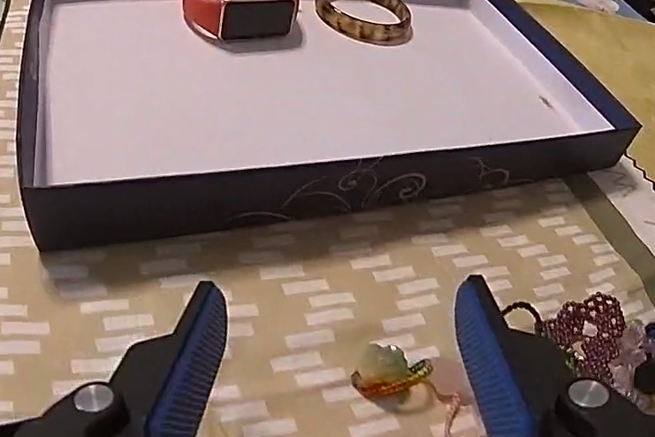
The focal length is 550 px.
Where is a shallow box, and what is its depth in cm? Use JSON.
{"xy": [150, 129], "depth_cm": 22.3}
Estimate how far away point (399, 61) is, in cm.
31.5
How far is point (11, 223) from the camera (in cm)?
17.0
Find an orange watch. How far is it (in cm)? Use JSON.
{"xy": [229, 2], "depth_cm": 26.8}
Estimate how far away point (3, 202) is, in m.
0.175
